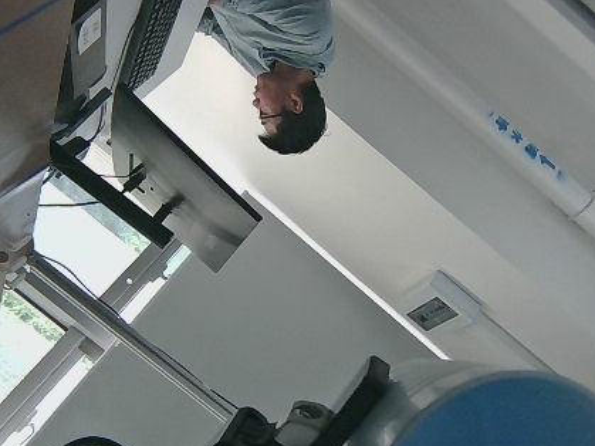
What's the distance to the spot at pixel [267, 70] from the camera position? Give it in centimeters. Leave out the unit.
197.1
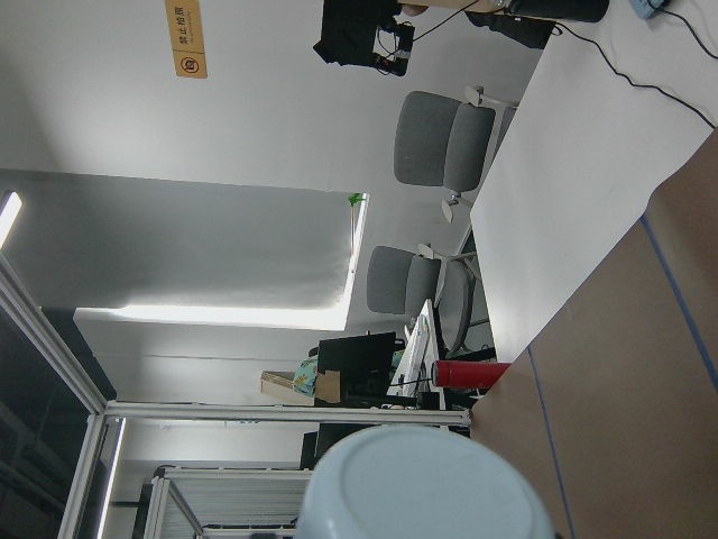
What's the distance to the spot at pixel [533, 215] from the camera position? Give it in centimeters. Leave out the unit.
127.6
